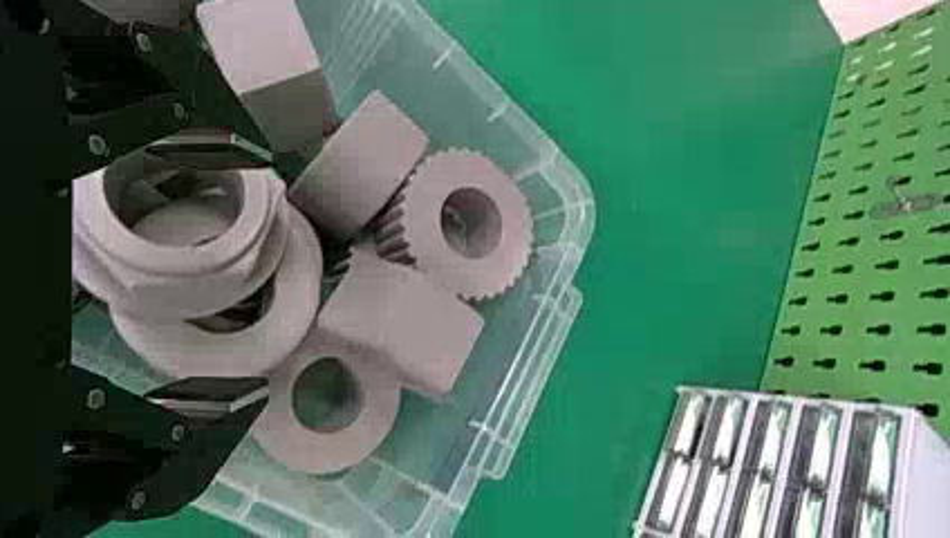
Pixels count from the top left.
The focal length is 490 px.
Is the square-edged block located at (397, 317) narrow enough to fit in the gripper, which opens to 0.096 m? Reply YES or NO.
YES
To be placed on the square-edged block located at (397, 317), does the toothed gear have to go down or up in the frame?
down
